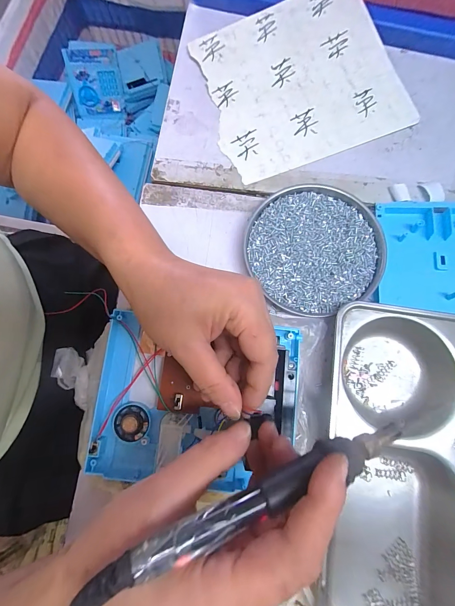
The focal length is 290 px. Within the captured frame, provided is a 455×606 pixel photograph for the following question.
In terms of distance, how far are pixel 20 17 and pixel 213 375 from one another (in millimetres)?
1234

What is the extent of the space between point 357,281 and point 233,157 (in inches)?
7.65

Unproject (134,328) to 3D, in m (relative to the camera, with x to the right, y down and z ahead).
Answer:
(-0.082, 0.022, 0.257)

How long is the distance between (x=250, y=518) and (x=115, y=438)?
147 millimetres

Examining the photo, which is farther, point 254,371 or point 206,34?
point 206,34

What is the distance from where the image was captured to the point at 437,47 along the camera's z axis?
0.355 m

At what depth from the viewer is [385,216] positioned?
0.308 metres

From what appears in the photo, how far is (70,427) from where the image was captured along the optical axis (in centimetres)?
38.5

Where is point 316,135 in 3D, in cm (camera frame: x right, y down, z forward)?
(10.2, -19.2, 33.3)

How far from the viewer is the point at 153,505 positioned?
13.9cm

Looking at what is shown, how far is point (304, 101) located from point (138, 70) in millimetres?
728

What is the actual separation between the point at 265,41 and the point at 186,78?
0.107m

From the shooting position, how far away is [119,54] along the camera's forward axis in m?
0.832

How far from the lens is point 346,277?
0.954 feet

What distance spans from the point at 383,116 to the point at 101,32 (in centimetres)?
108.2

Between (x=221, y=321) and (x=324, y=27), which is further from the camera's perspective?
(x=324, y=27)

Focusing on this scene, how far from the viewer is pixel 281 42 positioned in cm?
35.5

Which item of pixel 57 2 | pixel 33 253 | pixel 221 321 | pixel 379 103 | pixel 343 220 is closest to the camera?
pixel 221 321

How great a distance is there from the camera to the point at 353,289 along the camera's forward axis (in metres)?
0.285

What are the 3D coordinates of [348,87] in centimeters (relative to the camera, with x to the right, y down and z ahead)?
(14.2, -25.5, 34.4)

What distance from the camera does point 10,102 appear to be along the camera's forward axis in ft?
0.773

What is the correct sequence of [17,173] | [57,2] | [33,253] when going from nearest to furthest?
[17,173]
[33,253]
[57,2]

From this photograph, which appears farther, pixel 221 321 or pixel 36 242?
pixel 36 242
